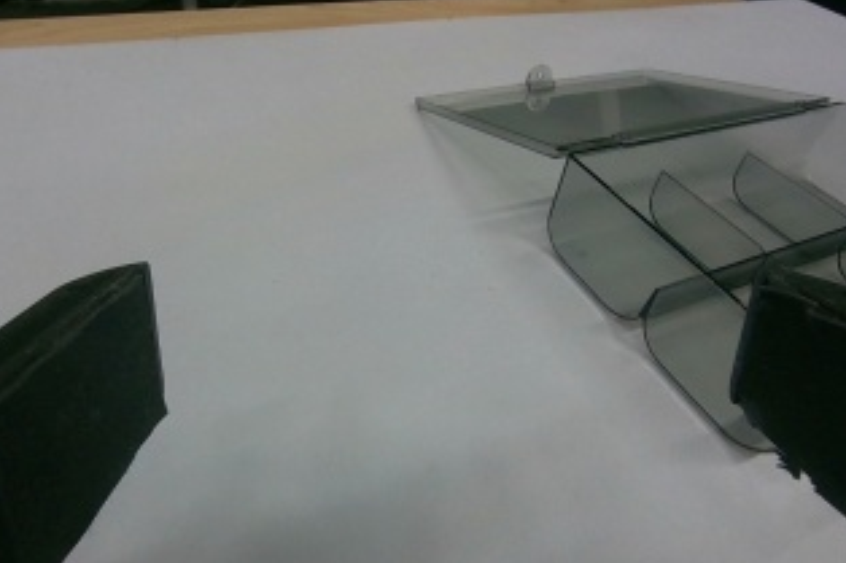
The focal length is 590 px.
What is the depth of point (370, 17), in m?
0.48
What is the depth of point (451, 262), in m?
0.24
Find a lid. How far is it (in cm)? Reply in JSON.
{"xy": [577, 114], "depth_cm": 34.5}
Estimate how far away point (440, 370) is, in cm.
20.2
